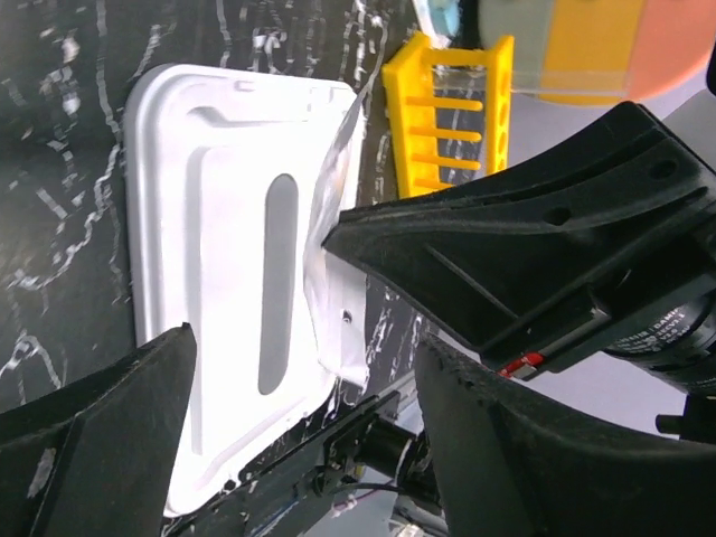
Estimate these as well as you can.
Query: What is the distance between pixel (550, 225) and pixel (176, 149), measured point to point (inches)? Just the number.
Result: 6.9
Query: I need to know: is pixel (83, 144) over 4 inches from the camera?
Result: Yes.
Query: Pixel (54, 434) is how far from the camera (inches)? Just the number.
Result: 2.4
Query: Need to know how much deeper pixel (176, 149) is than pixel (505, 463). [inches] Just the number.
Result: 6.3
